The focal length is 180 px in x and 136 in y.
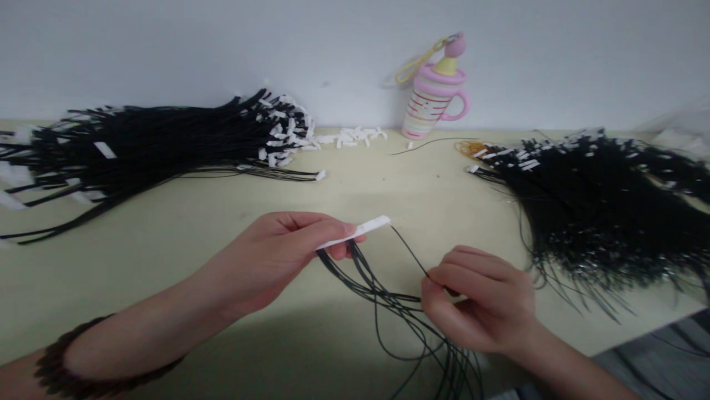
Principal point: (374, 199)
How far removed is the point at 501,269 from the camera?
0.123 meters

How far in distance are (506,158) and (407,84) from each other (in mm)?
316

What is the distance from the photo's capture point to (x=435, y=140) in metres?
0.468

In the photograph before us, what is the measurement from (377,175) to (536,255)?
313mm

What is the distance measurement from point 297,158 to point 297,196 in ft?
0.385

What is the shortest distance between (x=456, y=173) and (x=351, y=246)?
0.344 metres

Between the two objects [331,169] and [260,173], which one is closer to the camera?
[260,173]

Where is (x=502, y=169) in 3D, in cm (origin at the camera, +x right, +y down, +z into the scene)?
(29.0, -8.9, 39.7)

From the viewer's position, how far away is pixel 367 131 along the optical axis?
1.447ft

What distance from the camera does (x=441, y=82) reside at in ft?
1.073

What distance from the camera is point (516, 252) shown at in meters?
0.280

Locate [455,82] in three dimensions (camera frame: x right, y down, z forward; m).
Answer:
(0.150, -0.288, 0.326)

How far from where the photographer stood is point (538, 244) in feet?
0.957

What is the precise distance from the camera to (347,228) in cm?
12.6

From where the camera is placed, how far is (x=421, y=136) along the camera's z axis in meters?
0.447

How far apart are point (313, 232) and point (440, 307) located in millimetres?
105

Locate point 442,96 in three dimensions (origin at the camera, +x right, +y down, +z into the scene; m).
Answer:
(0.134, -0.266, 0.344)

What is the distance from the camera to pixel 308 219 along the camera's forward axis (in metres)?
0.141

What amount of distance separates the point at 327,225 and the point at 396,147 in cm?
36.3
